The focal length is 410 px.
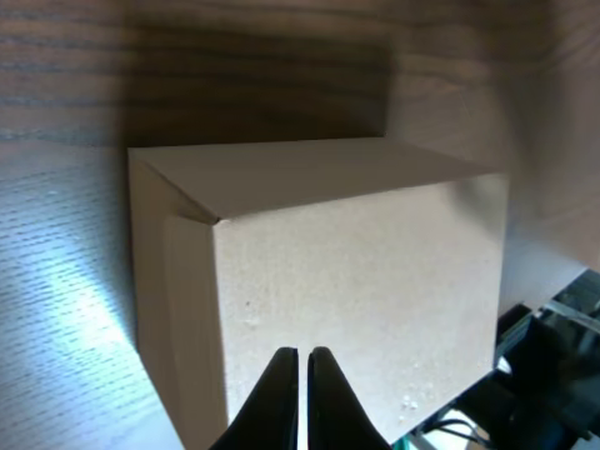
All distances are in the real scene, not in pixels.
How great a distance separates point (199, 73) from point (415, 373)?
0.201 meters

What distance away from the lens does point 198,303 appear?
0.509ft

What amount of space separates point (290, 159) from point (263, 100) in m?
0.047

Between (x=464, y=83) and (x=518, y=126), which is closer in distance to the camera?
(x=464, y=83)

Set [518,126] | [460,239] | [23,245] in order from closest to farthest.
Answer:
[23,245] < [460,239] < [518,126]

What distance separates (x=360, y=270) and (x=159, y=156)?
0.354 feet

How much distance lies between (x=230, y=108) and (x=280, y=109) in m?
0.034

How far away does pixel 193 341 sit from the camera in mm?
167

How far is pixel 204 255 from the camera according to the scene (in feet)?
0.462

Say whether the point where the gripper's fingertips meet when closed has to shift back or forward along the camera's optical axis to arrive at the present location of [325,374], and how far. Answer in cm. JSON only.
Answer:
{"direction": "back", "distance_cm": 1.7}

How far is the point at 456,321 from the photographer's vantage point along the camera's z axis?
9.64 inches

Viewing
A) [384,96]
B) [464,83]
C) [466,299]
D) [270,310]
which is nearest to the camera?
[270,310]

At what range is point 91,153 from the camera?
0.192 metres

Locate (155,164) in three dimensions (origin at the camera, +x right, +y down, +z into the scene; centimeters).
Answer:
(-6.4, -2.7, 18.0)

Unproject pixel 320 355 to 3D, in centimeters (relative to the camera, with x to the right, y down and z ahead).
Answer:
(0.4, 2.8, 8.8)

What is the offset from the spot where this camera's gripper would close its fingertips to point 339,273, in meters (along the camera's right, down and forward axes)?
(0.017, -0.013, 0.077)

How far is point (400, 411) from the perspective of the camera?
0.225m

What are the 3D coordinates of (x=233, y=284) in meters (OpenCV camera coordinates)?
(-0.023, 0.021, 0.141)

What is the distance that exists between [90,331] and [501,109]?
16.00 inches

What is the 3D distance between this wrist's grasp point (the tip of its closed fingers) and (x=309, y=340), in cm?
8.0

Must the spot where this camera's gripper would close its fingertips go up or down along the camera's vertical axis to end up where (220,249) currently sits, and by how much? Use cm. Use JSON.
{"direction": "up", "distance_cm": 2.6}

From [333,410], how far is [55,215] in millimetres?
182

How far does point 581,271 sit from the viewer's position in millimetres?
852

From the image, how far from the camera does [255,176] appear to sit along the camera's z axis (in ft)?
0.584

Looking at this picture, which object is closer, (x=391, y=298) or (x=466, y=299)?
(x=391, y=298)

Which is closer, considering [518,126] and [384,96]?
[384,96]

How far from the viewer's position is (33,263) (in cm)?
19.6
